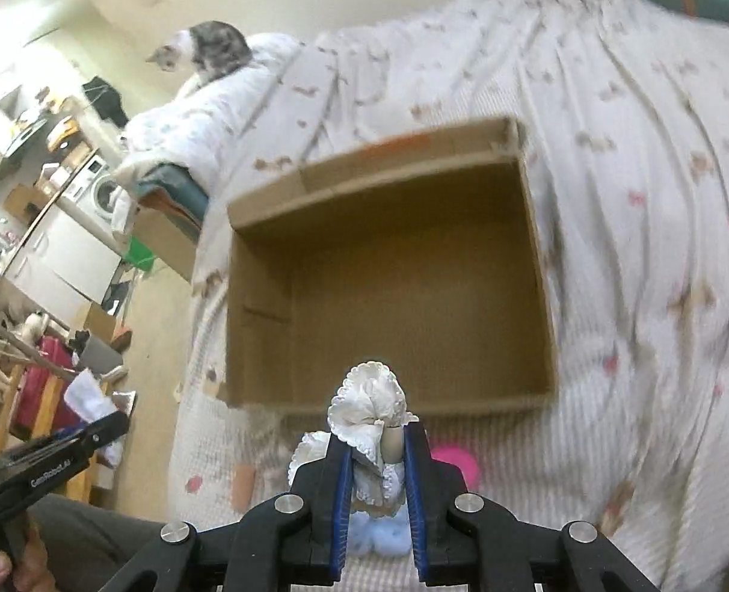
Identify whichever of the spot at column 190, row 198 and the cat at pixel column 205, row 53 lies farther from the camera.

I'd go with the cat at pixel column 205, row 53.

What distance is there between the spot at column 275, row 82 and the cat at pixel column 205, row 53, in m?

0.303 meters

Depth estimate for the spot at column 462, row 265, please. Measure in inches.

14.0 inches or so.

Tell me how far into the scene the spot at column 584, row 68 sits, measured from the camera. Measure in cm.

Roughly 54.4 centimeters from the viewpoint.

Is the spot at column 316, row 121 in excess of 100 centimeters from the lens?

no

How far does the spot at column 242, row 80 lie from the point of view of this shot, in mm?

Estimated at 891 millimeters.

